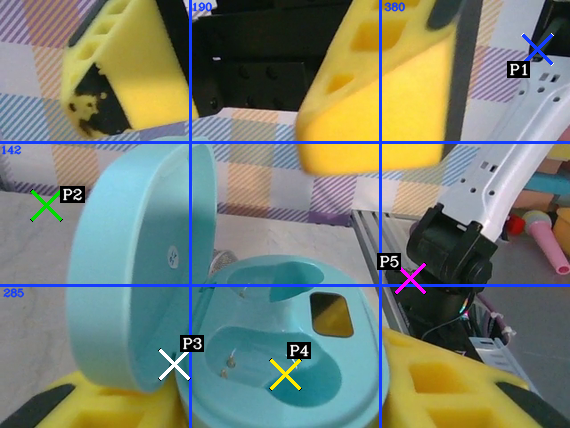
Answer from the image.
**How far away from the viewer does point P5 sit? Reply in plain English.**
The depth at point P5 is 0.529 m.

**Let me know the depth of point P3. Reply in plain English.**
The picture puts point P3 at a depth of 0.064 m.

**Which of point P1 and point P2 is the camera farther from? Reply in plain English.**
Between point P1 and point P2, the more distant from the lens is point P2.

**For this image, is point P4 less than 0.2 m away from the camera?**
yep

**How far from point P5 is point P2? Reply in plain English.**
Point P2 and point P5 are 0.629 m apart.

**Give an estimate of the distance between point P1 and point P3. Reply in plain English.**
The 3D distance between point P1 and point P3 comes to 0.466 m.

